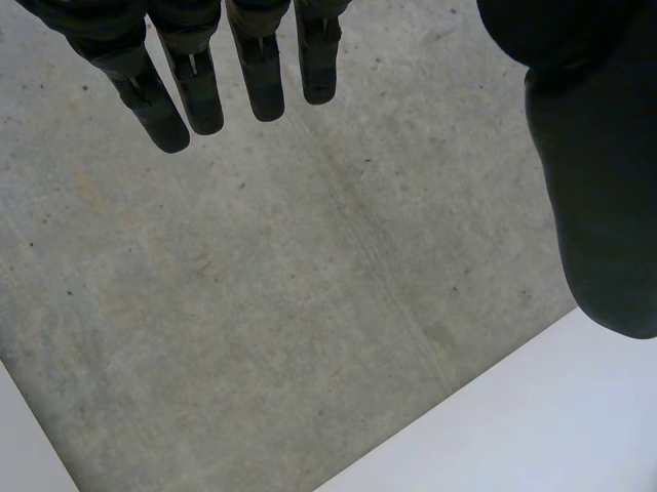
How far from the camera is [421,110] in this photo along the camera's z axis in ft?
2.371

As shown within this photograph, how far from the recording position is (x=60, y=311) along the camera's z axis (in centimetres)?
60.9

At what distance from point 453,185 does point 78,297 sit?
0.646 meters

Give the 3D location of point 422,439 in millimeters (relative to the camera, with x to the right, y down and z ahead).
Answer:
(143, 294, 619)

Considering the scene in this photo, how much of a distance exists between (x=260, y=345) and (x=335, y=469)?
240 millimetres

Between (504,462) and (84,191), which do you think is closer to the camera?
(504,462)

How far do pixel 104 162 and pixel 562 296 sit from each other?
0.828 m

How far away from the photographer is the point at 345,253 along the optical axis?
2.246ft

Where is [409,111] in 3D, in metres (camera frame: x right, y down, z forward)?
(0.142, -0.248, 0.719)

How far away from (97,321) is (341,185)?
0.445 metres

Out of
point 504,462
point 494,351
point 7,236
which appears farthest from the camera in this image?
point 494,351

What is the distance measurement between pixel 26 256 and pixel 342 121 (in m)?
0.544

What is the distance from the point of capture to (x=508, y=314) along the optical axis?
2.382ft

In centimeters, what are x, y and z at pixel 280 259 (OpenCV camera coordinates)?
(-8.0, 1.7, 66.7)

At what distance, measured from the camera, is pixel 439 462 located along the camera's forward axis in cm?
54.8

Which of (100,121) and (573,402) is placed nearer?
(573,402)

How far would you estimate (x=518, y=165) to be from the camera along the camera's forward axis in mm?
748

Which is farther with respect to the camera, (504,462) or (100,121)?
(100,121)

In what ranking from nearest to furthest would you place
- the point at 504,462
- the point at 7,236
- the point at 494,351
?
the point at 504,462
the point at 7,236
the point at 494,351

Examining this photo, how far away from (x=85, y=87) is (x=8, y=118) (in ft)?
0.399

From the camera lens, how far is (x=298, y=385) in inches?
25.94

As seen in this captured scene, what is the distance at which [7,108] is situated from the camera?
616mm

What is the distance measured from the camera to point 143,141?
0.642 m
